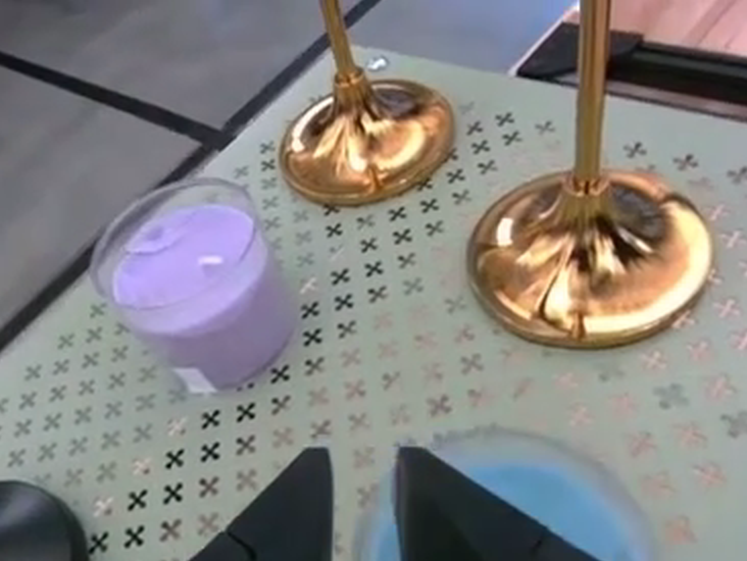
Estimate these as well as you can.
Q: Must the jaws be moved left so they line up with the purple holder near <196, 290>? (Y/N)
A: Y.
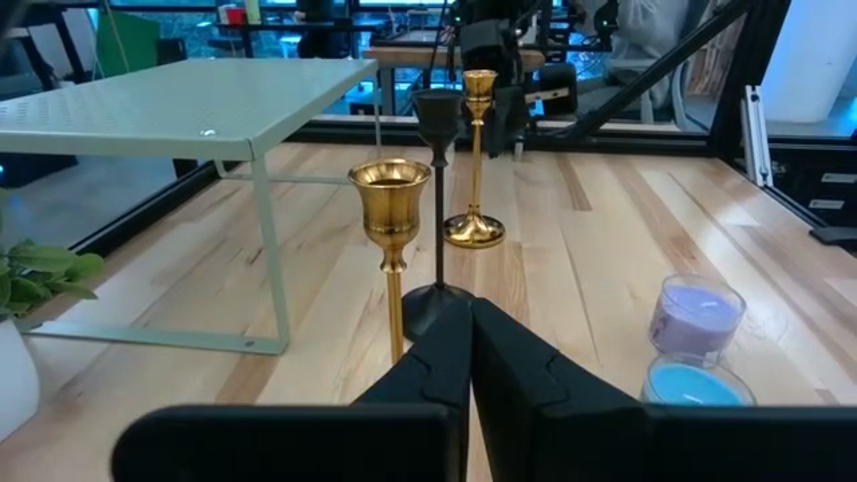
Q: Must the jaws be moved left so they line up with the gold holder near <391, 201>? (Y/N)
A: Y.
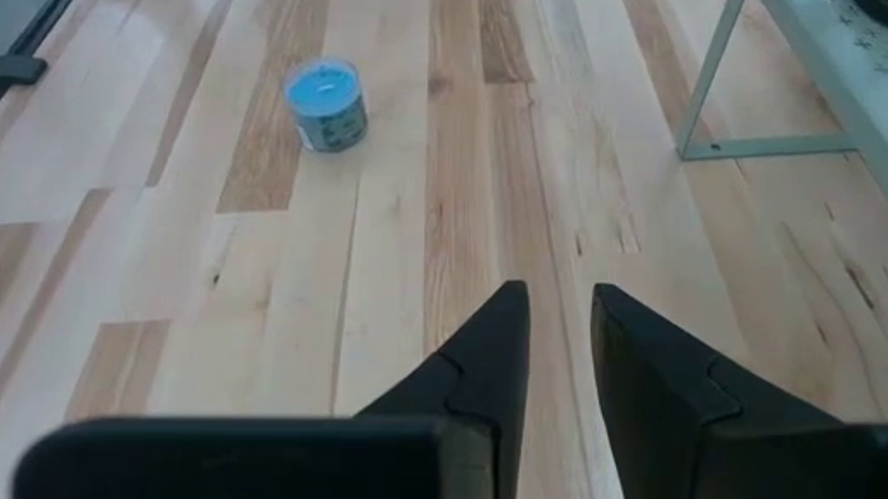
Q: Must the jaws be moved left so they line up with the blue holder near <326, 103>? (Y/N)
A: Y.
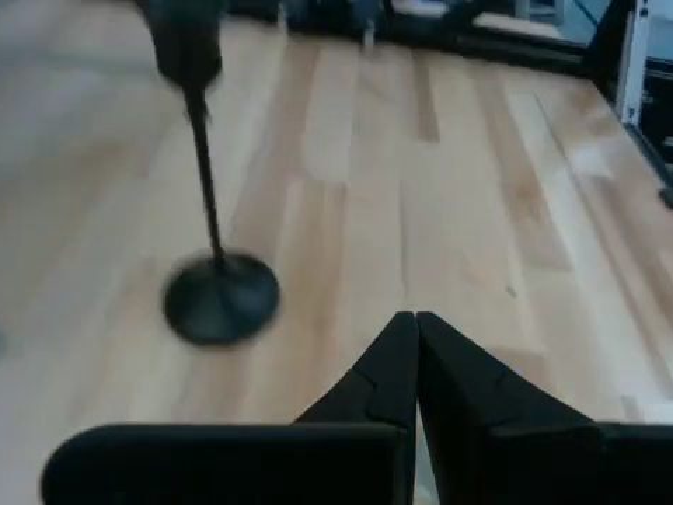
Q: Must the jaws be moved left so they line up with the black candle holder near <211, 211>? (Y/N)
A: Y.
